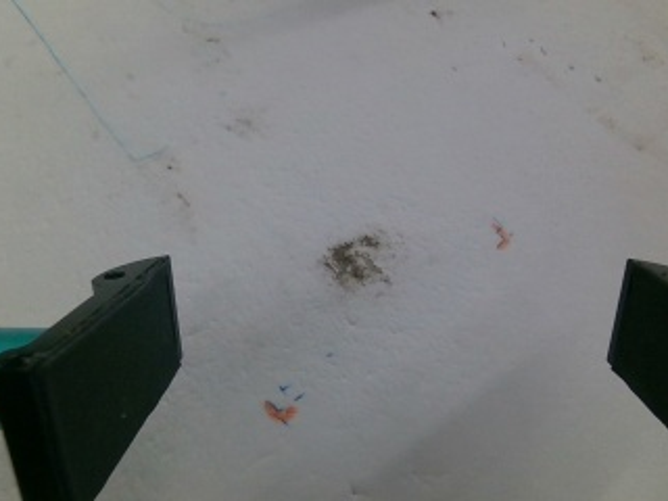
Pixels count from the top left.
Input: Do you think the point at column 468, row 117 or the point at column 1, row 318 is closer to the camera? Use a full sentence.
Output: When the point at column 468, row 117 and the point at column 1, row 318 are compared by distance to the camera, the closer is the point at column 1, row 318.
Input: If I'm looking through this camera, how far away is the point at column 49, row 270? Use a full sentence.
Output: The picture puts the point at column 49, row 270 at a depth of 141 millimetres.
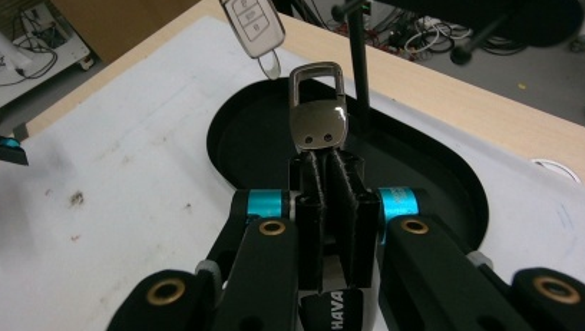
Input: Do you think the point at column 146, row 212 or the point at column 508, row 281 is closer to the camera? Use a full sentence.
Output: When the point at column 146, row 212 and the point at column 508, row 281 are compared by distance to the camera, the closer is the point at column 508, row 281.
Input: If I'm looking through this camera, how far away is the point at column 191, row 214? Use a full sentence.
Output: The picture puts the point at column 191, row 214 at a depth of 332 millimetres.
